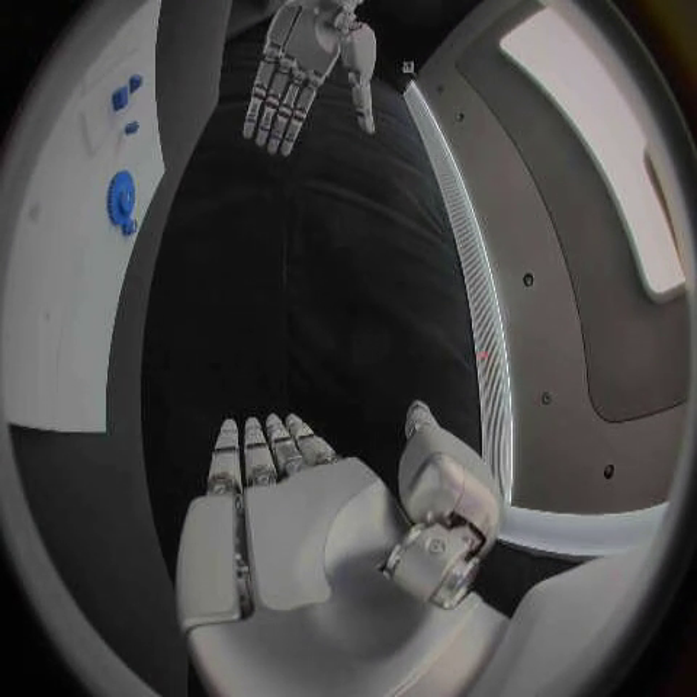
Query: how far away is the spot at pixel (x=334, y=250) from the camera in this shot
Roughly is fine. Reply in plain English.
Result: 80 centimeters or so.
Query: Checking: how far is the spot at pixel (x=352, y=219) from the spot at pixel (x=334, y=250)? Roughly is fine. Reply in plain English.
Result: Just about 19 centimeters.
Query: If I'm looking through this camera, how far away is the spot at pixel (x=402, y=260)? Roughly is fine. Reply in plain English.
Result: 93 centimeters or so.
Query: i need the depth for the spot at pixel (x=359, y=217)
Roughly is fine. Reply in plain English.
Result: About 88 centimeters.
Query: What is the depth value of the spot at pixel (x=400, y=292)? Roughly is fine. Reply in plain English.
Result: It's roughly 90 centimeters from the lens.
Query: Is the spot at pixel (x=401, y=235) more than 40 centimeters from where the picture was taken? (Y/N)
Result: Y
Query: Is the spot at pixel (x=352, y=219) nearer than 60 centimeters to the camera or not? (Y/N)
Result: N
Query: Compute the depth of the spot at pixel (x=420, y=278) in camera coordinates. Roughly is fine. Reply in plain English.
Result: Roughly 96 centimeters from the viewpoint.
